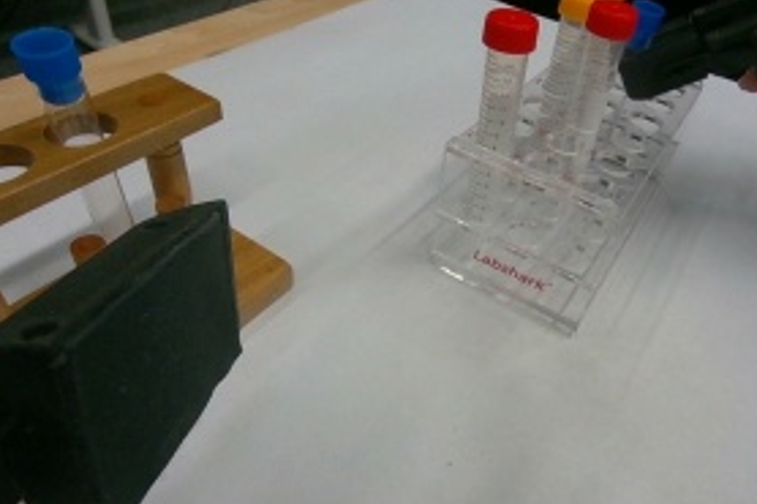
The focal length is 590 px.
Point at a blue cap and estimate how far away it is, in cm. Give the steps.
Position in the image: (44, 50)
Edges: (28, 75), (74, 52)
Apparent size = √((74 − 28)² + (75 − 52)²) = 51 px
Physical size ≈ 1.5 cm
Distance from the camera = focal length × physical size ÷ apparent size = 590 × 1.5 ÷ 51 = 17.4 cm
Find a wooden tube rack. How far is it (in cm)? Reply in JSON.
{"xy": [153, 110], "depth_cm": 22.1}
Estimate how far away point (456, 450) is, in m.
0.222
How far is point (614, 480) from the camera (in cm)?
22.0
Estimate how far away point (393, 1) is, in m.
0.571
